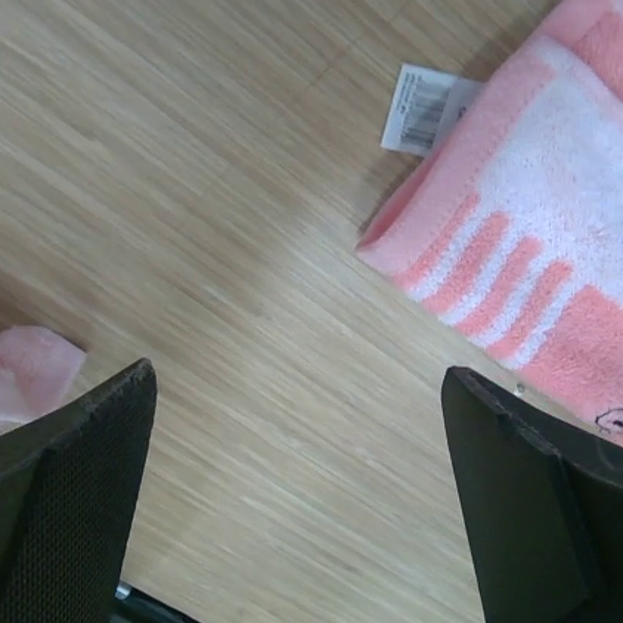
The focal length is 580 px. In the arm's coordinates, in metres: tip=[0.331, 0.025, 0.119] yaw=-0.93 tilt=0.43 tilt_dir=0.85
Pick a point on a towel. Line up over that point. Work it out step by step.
Towel: pixel (557, 233)
Spot straight below the gripper: (330, 242)
Error right in the picture ≈ 0.089 m
Error up in the picture ≈ 0.010 m
Picture right, in the arm's axes = (cos(yaw), sin(yaw)) = (cos(-0.93), sin(-0.93)) = (0.598, -0.802)
Picture up, in the arm's axes = (-sin(yaw), cos(yaw)) = (0.802, 0.598)
Move = error right × picture right + error up × picture up = 0.089 × (0.598, -0.802) + 0.010 × (0.802, 0.598) = (0.061, -0.065) m
Target = tip + move = (0.331, 0.025) + (0.061, -0.065) = (0.392, -0.040) m
Distance to move = √(0.061² + (-0.065)²) = 0.089 m
Lined up already (within 0.02 m)? 0.089 ≥ 0.02, so no
